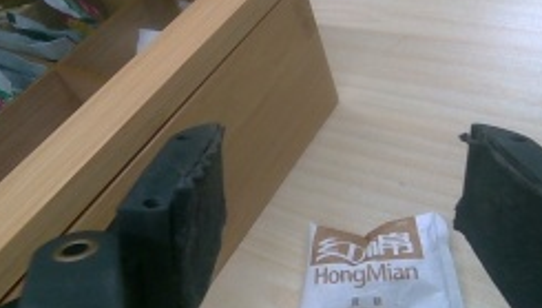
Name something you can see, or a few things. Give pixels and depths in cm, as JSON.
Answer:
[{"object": "wooden box", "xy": [164, 69], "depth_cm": 16.2}, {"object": "white sachet", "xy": [381, 282], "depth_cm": 16.8}]

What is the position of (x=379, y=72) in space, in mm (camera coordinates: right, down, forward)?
(59, -44, 255)

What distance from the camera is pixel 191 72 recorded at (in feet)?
0.540

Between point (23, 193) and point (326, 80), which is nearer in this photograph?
point (23, 193)

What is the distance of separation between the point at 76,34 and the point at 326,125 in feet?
0.406

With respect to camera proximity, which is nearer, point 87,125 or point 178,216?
point 178,216

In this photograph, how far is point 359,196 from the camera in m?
0.210

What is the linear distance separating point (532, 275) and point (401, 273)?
3.81 inches

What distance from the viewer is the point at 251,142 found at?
0.200m

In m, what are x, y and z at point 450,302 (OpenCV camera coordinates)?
(0.061, 0.050, 0.163)

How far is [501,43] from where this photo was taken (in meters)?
0.241

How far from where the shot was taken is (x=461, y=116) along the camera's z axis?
22.0cm

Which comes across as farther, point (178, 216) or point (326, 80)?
point (326, 80)

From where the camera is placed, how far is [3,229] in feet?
0.443

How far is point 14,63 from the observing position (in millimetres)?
227

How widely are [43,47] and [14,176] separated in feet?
0.294

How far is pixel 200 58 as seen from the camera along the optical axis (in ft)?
0.544
